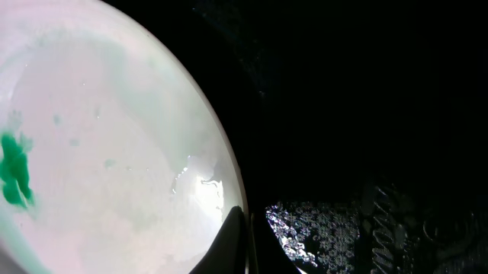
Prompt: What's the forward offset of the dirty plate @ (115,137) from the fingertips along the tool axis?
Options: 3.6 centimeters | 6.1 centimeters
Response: 3.6 centimeters

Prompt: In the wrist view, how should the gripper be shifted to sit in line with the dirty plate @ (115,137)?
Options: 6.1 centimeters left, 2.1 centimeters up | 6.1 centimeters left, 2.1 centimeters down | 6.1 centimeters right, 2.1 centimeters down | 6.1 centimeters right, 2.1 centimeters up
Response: 6.1 centimeters left, 2.1 centimeters up

